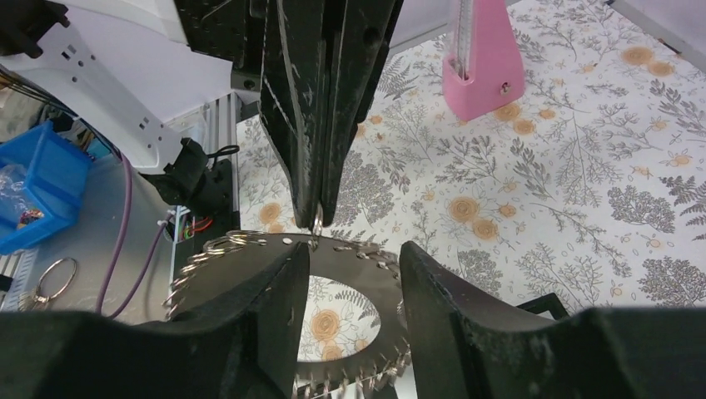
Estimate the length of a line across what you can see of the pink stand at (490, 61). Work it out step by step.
Real size: about 11.0 cm
Endpoints: (444, 61), (522, 61)
Apparent size = 522 - 444 = 78 px
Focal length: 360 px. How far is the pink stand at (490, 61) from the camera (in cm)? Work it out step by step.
Depth = focal length * real size / apparent size = 360 * 11.0 / 78 = 50.8 cm
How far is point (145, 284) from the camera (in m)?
0.59
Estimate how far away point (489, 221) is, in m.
0.47
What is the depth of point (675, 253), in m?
0.38
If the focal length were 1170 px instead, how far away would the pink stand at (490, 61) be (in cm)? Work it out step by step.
Depth = focal length * real size / apparent size = 1170 * 11.0 / 78 = 165.0 cm
